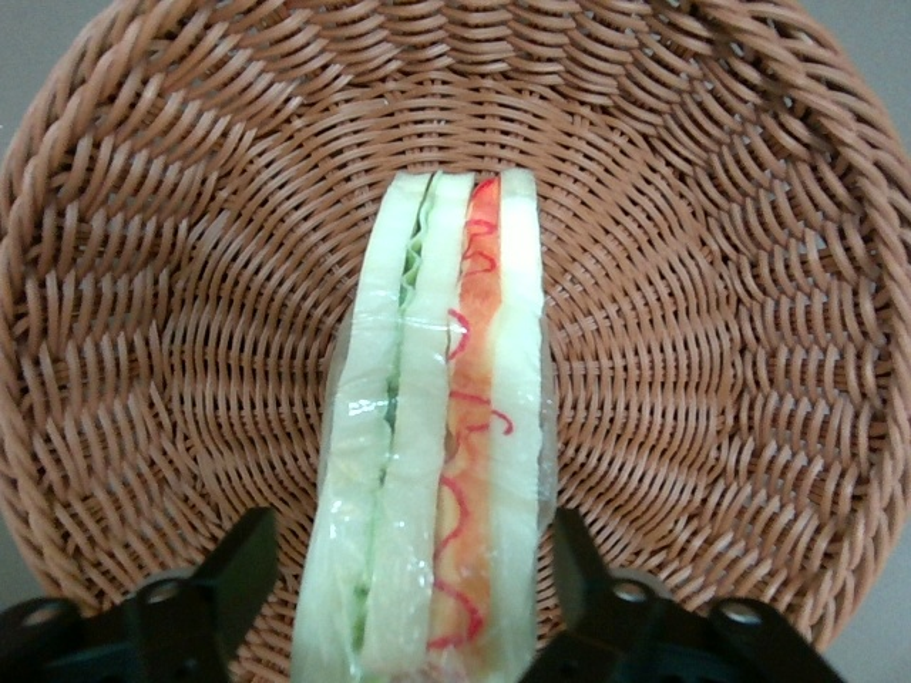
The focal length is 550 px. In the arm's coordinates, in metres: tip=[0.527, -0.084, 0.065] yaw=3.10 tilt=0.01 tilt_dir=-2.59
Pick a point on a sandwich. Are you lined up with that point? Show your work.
Sandwich: at (434, 443)
Where the gripper would land: (418, 525)
Gap right in the image ≈ 0.007 m
Gap up in the image ≈ 0.037 m
Image right, in the arm's axes = (cos(yaw), sin(yaw)) = (cos(3.10), sin(3.10)) = (-0.999, 0.042)
Image up, in the arm's axes = (-sin(yaw), cos(yaw)) = (-0.042, -0.999)
Move = gap right × image right + gap up × image up = 0.007 × (-0.999, 0.042) + 0.037 × (-0.042, -0.999) = (-0.009, -0.037) m
Target = tip + move = (0.527, -0.084) + (-0.009, -0.037) = (0.518, -0.121) m
Length of the move = √((-0.009)² + (-0.037)²) = 0.038 m
Lined up (within 0.02 m)? 0.038 ≥ 0.02, so no
